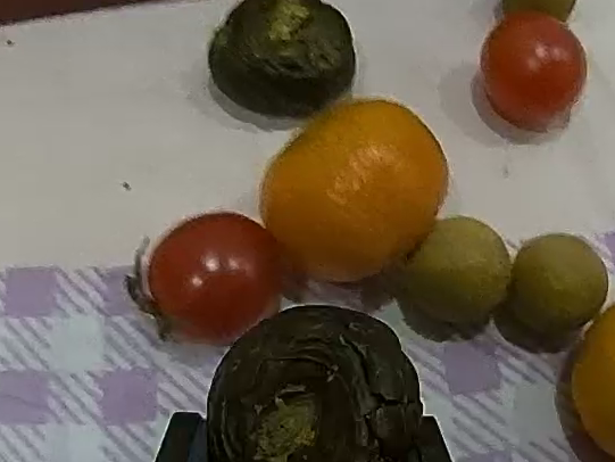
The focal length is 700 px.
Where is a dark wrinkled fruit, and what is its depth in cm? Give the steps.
Position in the image: (312, 397)
Edge pixels: (216, 371), (404, 456)
Size in the image = √((404 − 216)² + (456 − 371)²) = 206 px
Real size ≈ 3.4 cm
Distance = focal length × real size / size in the image = 700 × 3.4 / 206 = 11.6 cm
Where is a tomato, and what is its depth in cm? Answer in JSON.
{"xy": [533, 64], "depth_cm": 17.5}
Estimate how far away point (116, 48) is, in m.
0.200
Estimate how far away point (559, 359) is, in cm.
15.7
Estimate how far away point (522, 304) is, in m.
0.148
